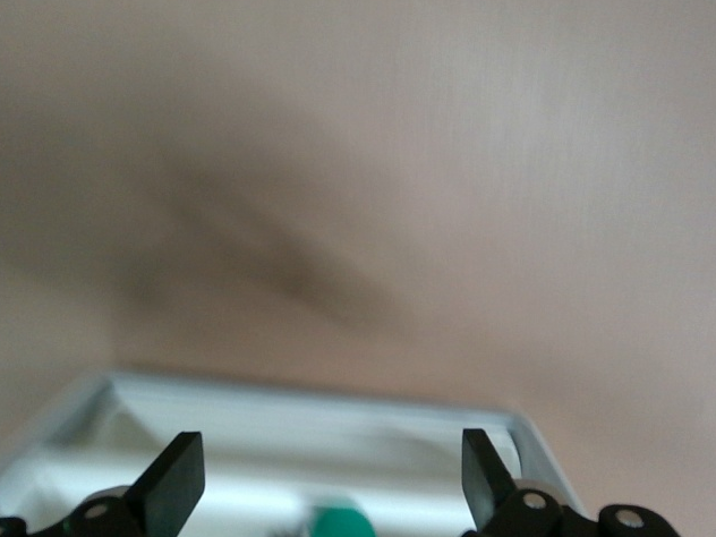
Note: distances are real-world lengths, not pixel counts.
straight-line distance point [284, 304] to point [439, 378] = 11.1 centimetres
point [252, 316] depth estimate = 27.4 centimetres
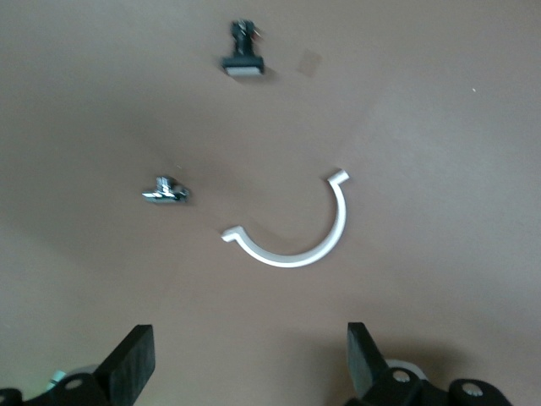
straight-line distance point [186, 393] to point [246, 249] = 30.7 centimetres
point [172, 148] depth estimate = 45.9 centimetres
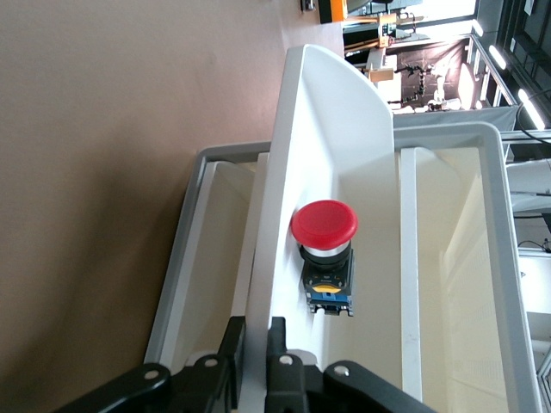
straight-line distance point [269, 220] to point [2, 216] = 15.5 centimetres
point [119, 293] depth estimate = 26.8 centimetres
